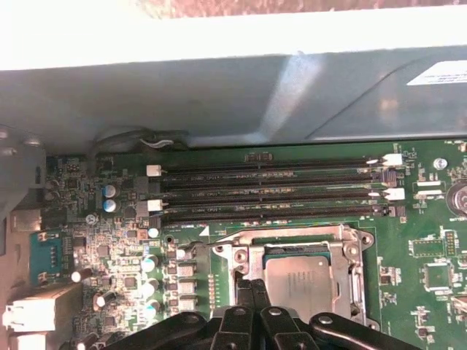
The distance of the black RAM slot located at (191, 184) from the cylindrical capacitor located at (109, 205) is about 0.053 m.
